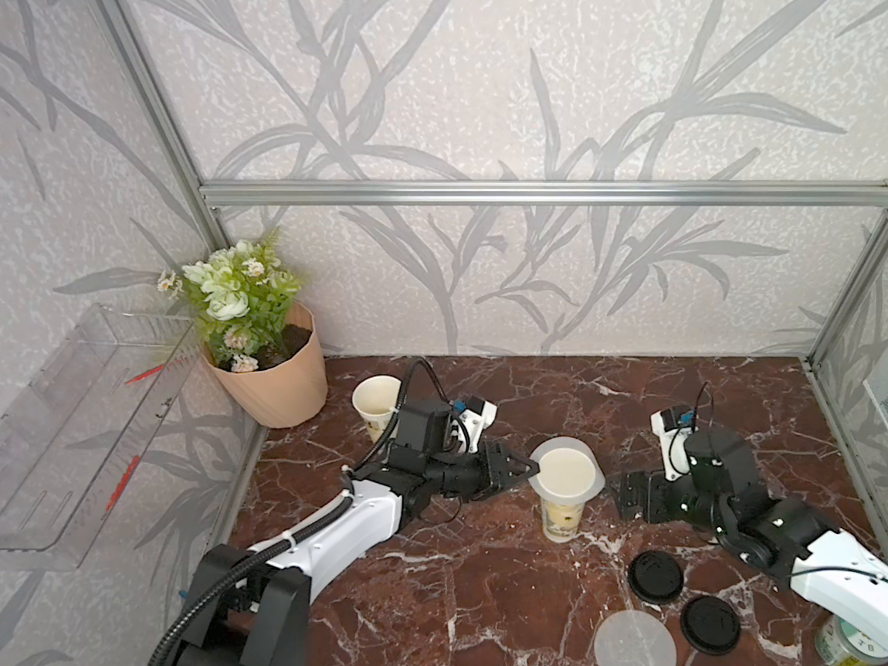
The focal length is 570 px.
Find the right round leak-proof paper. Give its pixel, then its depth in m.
(635, 651), 0.847 m
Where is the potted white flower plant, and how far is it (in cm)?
(261, 341), 103.8 cm
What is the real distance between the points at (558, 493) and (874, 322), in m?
0.738
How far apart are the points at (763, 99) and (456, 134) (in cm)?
47.7
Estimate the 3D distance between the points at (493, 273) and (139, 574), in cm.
77.4
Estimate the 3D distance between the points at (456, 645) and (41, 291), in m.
0.708
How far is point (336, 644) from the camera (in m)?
0.854
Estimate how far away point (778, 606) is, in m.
0.891
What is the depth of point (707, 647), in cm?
84.1
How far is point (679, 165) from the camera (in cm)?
95.3
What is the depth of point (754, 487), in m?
0.606
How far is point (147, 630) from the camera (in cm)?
85.9
